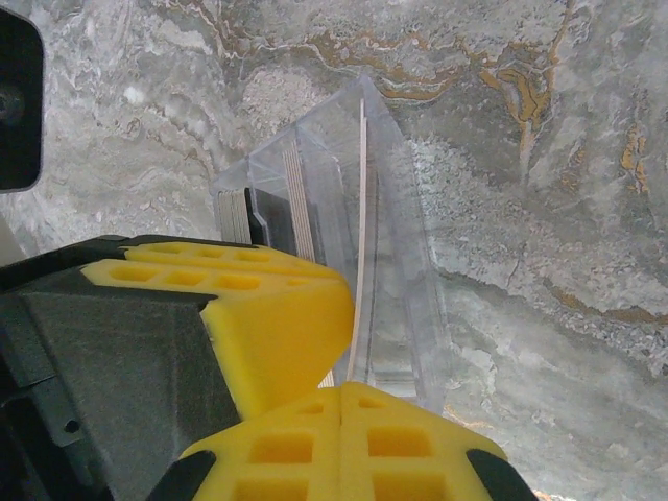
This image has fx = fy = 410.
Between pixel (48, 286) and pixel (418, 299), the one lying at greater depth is pixel (418, 299).
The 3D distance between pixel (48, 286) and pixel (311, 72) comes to 6.6 inches.
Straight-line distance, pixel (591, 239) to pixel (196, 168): 9.0 inches.
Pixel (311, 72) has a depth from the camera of 8.2 inches.
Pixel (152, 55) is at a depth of 11.9 inches.
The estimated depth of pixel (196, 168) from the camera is 10.6 inches.
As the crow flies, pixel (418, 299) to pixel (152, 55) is 10.8 inches.
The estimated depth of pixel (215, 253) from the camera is 4.7 inches.
